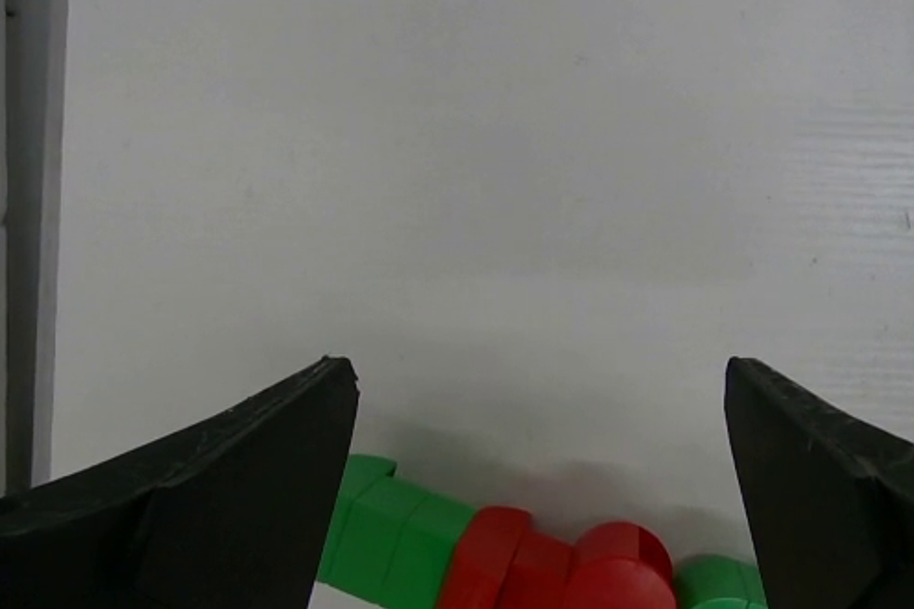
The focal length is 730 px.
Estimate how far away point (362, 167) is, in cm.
29.9
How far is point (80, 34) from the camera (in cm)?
33.2
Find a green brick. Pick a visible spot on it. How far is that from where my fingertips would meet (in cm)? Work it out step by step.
Where the fingertips would meet: at (534, 373), depth ≈ 14.9 cm
Green brick: at (440, 519), depth ≈ 25.4 cm
Forward = object depth - fingertip depth = 25.4 - 14.9 = 10.5 cm
Right of the fingertips ≈ -3.7 cm
Down from the fingertips ≈ 6.3 cm
Total distance = sqrt(forward^2 + right^2 + down^2) = sqrt(10.5^2 + (-3.7)^2 + 6.3^2) = 12.8 cm
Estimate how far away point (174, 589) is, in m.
0.083
